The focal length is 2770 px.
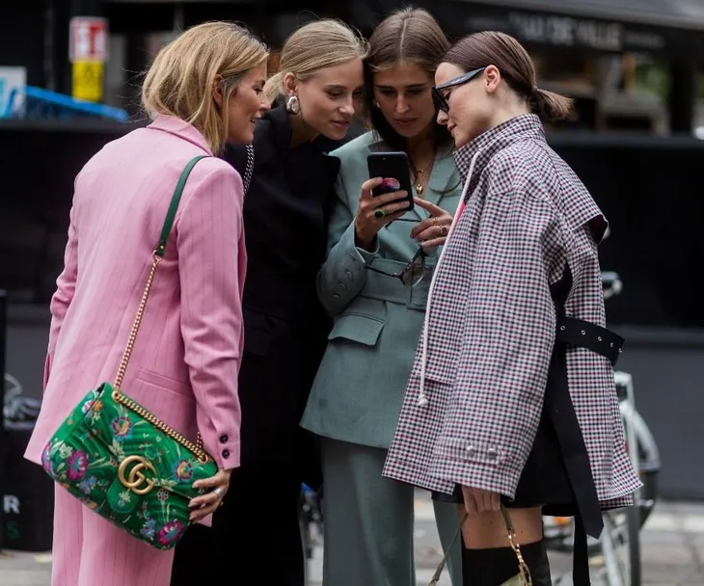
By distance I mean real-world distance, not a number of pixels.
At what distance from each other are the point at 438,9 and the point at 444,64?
33.2 feet

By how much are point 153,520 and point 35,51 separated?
1498 cm

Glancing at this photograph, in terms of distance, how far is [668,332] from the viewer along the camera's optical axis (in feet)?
50.0

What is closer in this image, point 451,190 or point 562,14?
point 451,190

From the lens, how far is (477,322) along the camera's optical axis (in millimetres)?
5977

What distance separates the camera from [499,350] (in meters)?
5.90

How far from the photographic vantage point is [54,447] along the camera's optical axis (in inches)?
221

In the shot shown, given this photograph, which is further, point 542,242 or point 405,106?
point 405,106

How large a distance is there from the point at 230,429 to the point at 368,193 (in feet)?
3.49

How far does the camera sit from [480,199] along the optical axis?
20.4 feet

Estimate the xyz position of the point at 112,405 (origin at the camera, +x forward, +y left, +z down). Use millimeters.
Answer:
(5660, 490, 229)

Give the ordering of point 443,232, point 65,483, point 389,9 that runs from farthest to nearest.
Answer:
point 389,9 > point 443,232 > point 65,483

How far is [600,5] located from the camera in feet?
57.7

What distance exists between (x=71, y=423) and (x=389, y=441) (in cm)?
155

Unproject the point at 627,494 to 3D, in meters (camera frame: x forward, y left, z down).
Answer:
(6.33, -0.63, 0.46)

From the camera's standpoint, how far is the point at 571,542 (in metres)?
10.5

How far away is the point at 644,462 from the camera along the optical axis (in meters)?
10.8

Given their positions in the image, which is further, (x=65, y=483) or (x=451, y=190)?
(x=451, y=190)

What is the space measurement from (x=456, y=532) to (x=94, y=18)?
36.9ft

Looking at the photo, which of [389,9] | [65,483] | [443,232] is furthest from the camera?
[389,9]

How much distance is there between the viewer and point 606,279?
10.1 m

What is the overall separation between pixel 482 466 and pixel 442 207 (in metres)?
1.48

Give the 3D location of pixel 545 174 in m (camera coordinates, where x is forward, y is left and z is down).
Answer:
(6.09, -0.42, -0.26)
